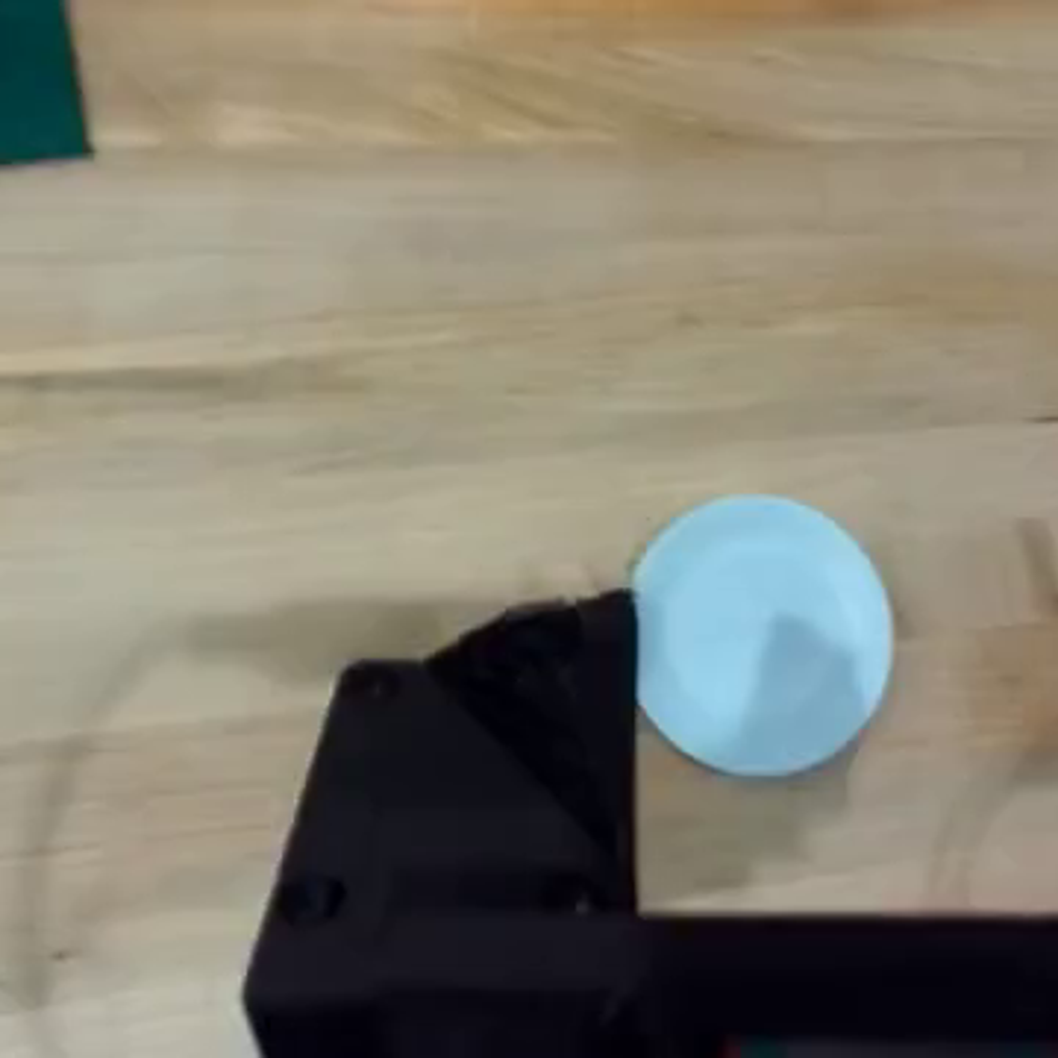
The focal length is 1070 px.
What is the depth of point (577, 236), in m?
0.46
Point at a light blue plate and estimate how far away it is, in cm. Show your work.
Pixel: (759, 598)
Edge pixels: (762, 498), (762, 774)
Apparent size = 774 - 498 = 276 px
True size ≈ 11.4 cm
Depth = focal length × true size / apparent size = 1070 × 11.4 / 276 = 44.2 cm
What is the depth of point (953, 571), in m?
0.47
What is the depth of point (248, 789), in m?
0.40
